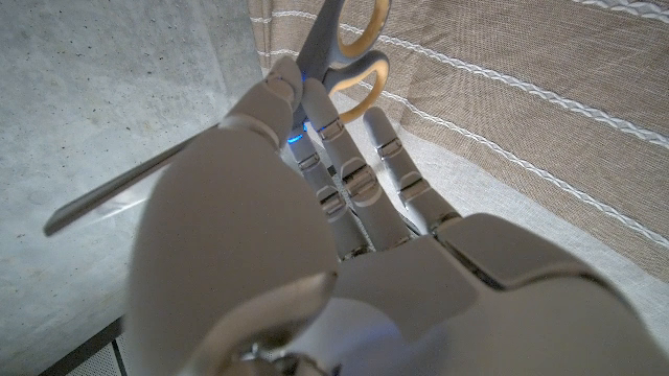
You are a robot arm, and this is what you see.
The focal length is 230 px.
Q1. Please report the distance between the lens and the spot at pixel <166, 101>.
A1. The camera is 819 mm from the spot at pixel <166, 101>.

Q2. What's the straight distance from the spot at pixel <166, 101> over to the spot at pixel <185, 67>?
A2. approx 130 mm

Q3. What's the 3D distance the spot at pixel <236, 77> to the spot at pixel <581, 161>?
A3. Close to 1048 mm.

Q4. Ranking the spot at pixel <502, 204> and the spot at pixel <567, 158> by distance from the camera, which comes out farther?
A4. Probably the spot at pixel <502, 204>.

